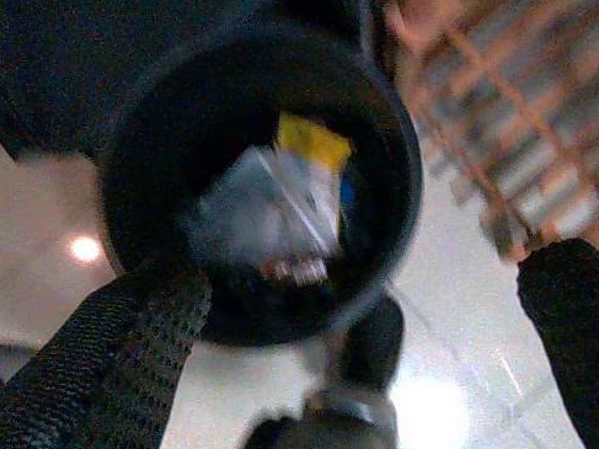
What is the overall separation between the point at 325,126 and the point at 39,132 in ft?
0.82

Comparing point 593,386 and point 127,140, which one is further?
point 127,140

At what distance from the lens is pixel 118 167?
389mm

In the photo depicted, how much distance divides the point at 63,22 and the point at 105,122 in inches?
3.34

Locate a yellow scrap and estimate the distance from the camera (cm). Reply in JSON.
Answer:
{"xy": [316, 143], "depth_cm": 46.1}

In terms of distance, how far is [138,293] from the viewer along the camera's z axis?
0.08m

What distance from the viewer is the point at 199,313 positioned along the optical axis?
0.334 feet

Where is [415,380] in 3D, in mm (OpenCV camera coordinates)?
(140, 188, 593)

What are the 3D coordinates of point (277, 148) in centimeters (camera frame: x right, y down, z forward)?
(-2.0, -7.2, 47.5)

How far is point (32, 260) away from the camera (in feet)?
2.21

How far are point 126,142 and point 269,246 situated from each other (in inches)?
6.19

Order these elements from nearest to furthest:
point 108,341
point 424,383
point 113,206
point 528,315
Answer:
point 108,341
point 528,315
point 113,206
point 424,383

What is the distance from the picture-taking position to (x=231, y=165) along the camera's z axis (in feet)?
1.70

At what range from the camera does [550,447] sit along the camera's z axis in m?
0.55

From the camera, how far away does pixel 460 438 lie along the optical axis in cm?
57.9

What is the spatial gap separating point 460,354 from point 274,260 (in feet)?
0.91

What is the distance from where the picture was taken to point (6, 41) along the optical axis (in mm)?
428

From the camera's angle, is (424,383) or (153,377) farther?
(424,383)
